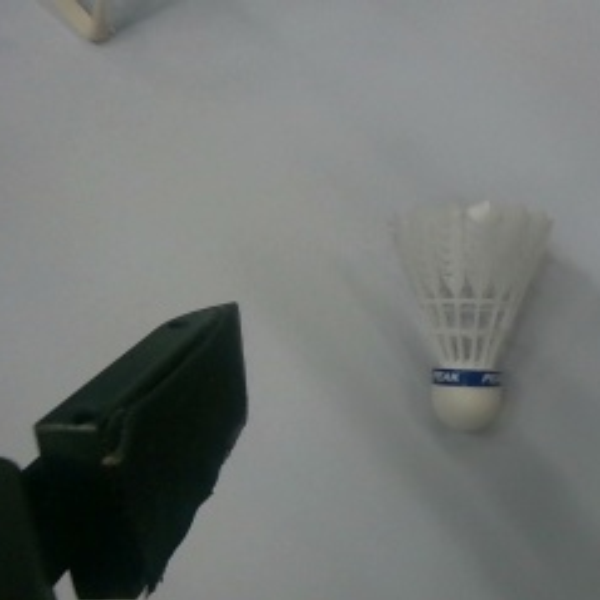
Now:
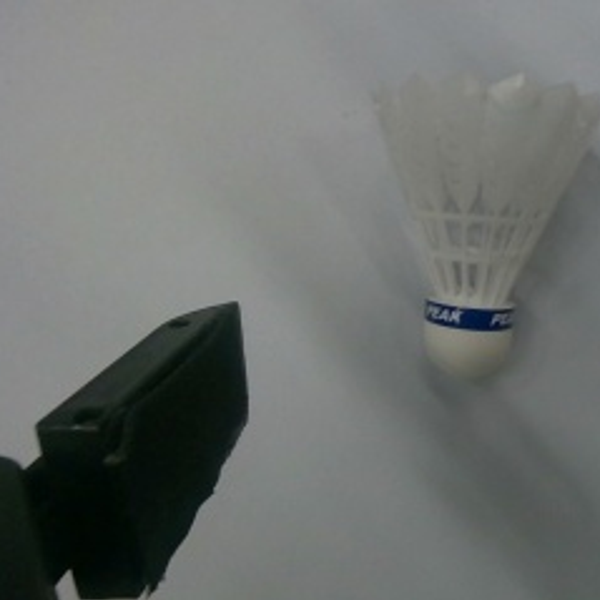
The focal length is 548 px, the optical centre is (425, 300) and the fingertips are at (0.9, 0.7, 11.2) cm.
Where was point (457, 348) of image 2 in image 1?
[457, 403]
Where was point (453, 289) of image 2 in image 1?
[452, 357]
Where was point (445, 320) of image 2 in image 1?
[447, 380]
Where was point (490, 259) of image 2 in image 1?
[479, 332]
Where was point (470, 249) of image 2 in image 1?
[463, 325]
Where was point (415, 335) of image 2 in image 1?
[425, 401]
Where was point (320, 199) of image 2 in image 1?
[346, 301]
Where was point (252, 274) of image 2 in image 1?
[284, 354]
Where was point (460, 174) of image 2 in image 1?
[452, 269]
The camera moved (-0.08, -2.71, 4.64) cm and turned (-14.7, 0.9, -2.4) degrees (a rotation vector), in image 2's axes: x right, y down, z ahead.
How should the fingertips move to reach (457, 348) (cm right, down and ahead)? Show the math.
Match in image 1: (457, 403)
Lens distortion: small
With the camera's turn undone = (457, 403) rotated by (14.7, -0.9, 2.4) degrees = (447, 262)
Parallax in y = 262 - 348 = -86 px
Pixels from centre = 262 - 300 = -38 px
Depth = (focal length * move down - pixels from centre * move ahead) / parallax = (548 * (-2.71) - (-38) * 4.64) / (-86) = (-1485.08 - (-176.32)) / (-86) = -1308.76 / (-86) = 15.2 cm
Right of the camera = (x - centre x) * depth / focal length = (457 - 425) * 15.2 / 548 = 0.9 cm
Down from the camera = (y - centre y) * depth / focal length = (348 - 300) * 15.2 / 548 = 1.3 cm
Offset = (right, down, depth) - fingertips = (0.9, 1.3, 15.2) - (0.9, 0.7, 11.2) = (0.0, 0.6, 4.0) cm
Would the fingertips close on that exact spot? no
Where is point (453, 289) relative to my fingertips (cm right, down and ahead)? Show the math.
Match in image 1: (452, 357)
Lens distortion: small
With the camera's turn undone = (452, 357) rotated by (14.7, -0.9, 2.4) degrees = (444, 217)
Parallax in y = 217 - 289 = -72 px
Pixels from centre = 217 - 300 = -83 px
Depth = (focal length * move down - pixels from centre * move ahead) / parallax = (548 * (-2.71) - (-83) * 4.64) / (-72) = (-1485.08 - (-385.12)) / (-72) = -1099.96 / (-72) = 15.3 cm
Right of the camera = (x - centre x) * depth / focal length = (453 - 425) * 15.3 / 548 = 0.8 cm
Down from the camera = (y - centre y) * depth / focal length = (289 - 300) * 15.3 / 548 = -0.3 cm
Offset = (right, down, depth) - fingertips = (0.8, -0.3, 15.3) - (0.9, 0.7, 11.2) = (-0.1, -1.0, 4.1) cm
Would the fingertips close on that exact spot? no
